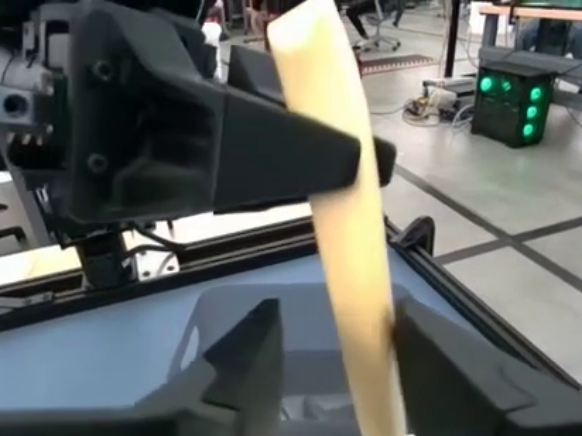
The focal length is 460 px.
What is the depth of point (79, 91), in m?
0.12
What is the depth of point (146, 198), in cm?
13.2
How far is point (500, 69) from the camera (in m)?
3.07
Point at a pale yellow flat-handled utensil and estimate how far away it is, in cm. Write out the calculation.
Location: (307, 34)
Edge pixels: (316, 233), (382, 218)
Apparent span = √((382 − 316)² + (233 − 218)²) = 68 px
Actual span ≈ 1.7 cm
Distance = focal length × actual span / apparent span = 460 × 1.7 / 68 = 11.5 cm
